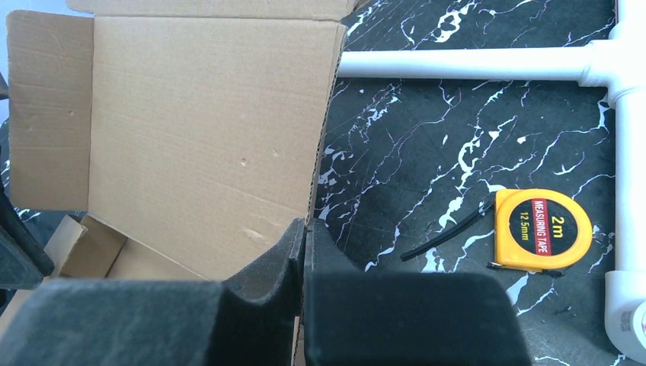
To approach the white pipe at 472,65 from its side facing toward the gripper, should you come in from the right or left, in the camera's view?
left
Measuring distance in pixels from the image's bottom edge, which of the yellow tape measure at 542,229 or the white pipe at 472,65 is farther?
the white pipe
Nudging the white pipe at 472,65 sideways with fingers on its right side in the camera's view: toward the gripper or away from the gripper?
toward the gripper
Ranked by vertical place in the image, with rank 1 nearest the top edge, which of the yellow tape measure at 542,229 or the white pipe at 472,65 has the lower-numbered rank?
the white pipe
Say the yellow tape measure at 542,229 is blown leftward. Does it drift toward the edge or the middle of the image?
the middle
